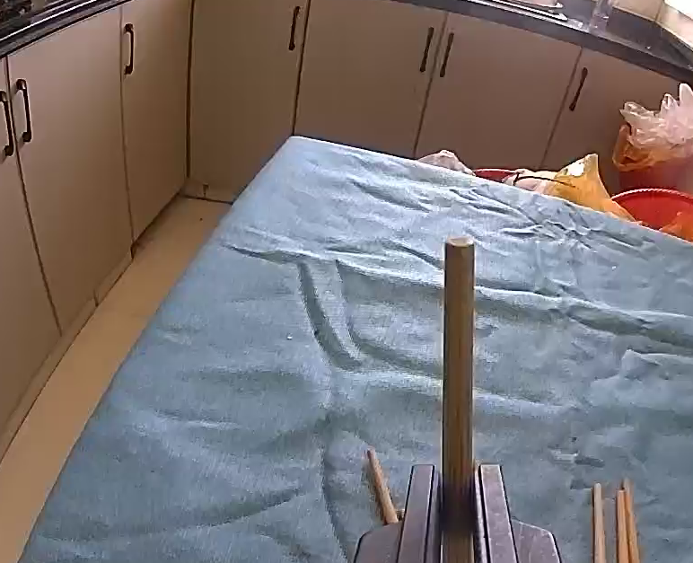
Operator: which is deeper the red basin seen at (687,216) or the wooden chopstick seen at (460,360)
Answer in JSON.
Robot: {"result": "red basin"}
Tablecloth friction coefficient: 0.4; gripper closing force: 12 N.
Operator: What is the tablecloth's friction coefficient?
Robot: The tablecloth's friction coefficient is 0.4.
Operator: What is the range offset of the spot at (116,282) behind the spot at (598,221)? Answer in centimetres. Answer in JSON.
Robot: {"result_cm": 90}
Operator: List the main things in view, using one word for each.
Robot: Cloth, chopsticks, gripper, cabinets, bags, countertop
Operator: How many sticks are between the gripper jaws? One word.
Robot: One
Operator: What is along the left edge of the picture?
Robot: It is a row of pale cabinets with dark handles.
